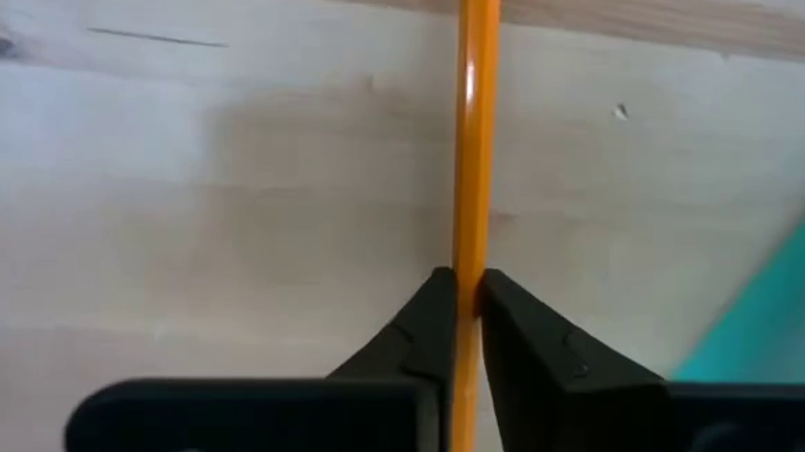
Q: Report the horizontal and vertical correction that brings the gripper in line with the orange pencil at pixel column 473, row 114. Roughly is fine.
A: left by 0 centimetres, up by 4 centimetres
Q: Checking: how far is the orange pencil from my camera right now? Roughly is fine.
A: 10 centimetres
